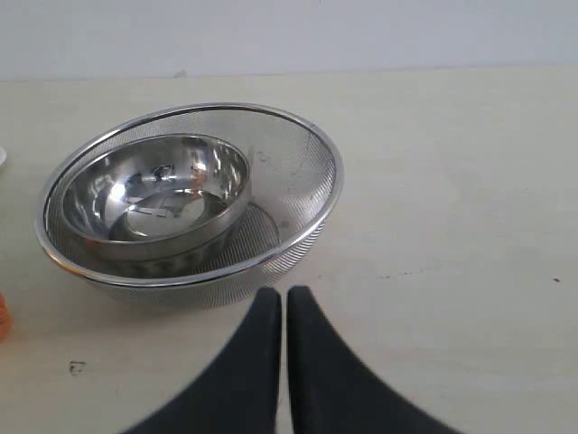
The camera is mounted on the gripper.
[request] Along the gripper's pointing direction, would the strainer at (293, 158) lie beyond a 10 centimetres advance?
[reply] yes
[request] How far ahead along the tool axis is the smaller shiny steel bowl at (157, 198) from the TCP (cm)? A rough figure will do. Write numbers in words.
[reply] twenty-one centimetres
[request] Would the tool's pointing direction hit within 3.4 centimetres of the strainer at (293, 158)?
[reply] yes
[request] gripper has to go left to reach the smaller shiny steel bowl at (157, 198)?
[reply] yes
